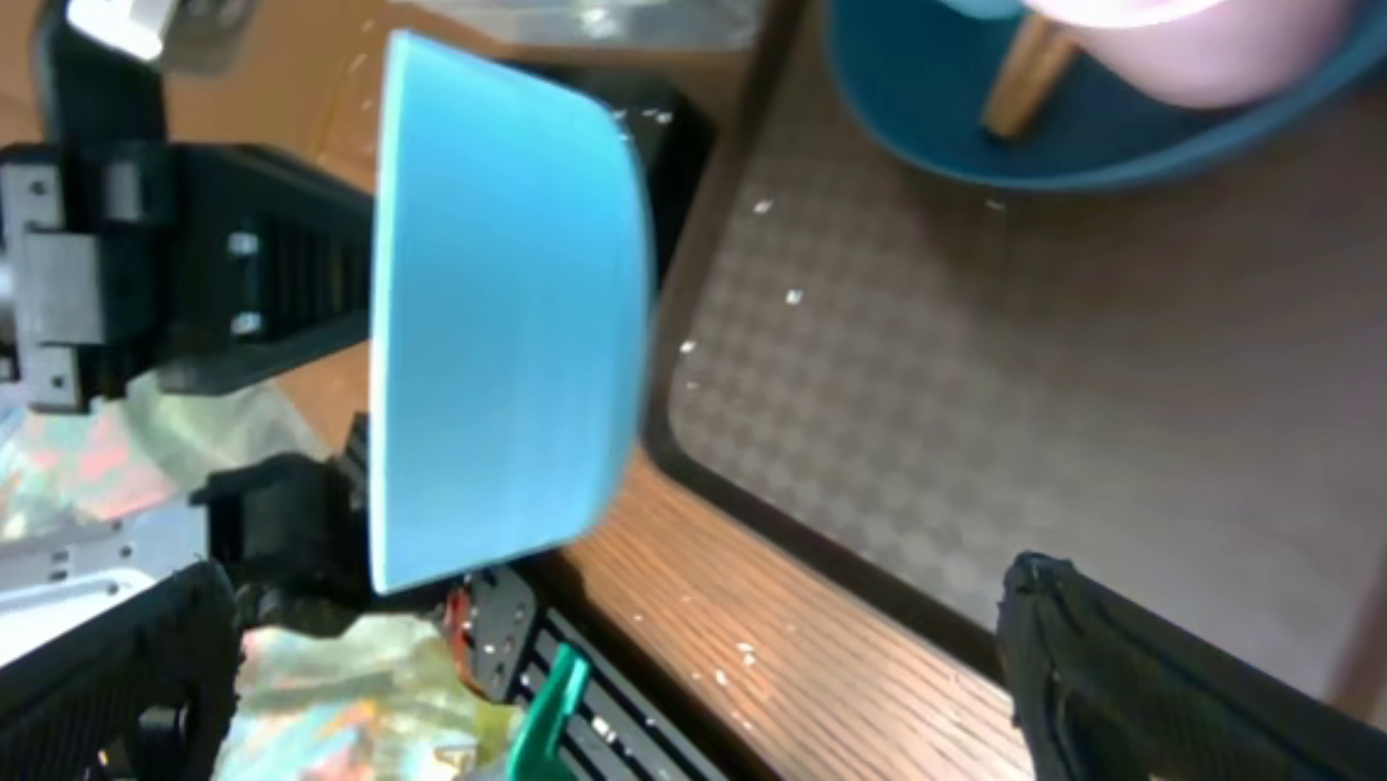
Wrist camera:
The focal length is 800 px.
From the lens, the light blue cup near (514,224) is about 5 inches away.
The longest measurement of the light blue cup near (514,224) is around 4 inches.
